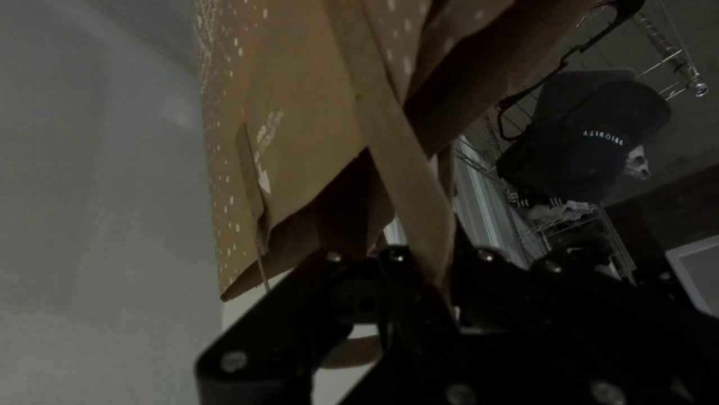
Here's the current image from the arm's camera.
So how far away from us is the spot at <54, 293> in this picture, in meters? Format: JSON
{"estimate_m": 0.419}
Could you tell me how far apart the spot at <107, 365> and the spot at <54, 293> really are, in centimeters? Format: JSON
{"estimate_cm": 9.2}
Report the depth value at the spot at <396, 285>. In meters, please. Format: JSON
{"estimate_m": 0.112}
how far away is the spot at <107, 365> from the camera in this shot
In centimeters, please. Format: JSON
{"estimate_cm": 43.5}
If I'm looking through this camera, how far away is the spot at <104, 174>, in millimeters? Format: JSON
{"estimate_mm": 506}
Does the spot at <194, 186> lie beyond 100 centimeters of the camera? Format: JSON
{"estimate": false}
